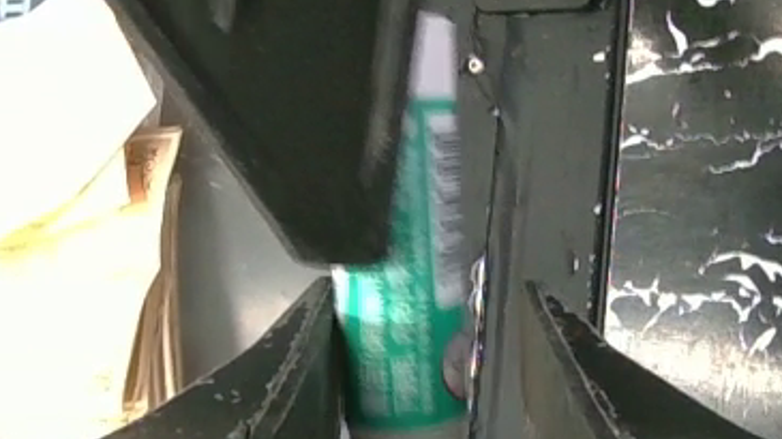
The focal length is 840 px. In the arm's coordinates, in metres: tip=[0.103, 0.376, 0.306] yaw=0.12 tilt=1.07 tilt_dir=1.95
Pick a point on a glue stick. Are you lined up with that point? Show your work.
Glue stick: at (399, 307)
Going straight down, the gripper lands at: (691, 300)
Error right in the image ~ 0.007 m (measured in the arm's xy plane; from this camera angle, the point appears left of the landing spot)
Error up in the image ~ -0.002 m
Image right, in the arm's axes = (cos(yaw), sin(yaw)) = (cos(0.12), sin(0.12)) = (0.993, 0.120)
Image up, in the arm's axes = (-sin(yaw), cos(yaw)) = (-0.120, 0.993)
Move = error right * image right + error up * image up = 0.007 * (0.993, 0.120) + (-0.002) * (-0.120, 0.993) = (0.007, -0.001) m
New position = tip + move = (0.103, 0.376) + (0.007, -0.001) = (0.110, 0.375) m
Length of the move = sqrt(0.007**2 + (-0.001)**2) = 0.007 m
Lined up (within 0.02 m)? 0.007 < 0.02, so yes
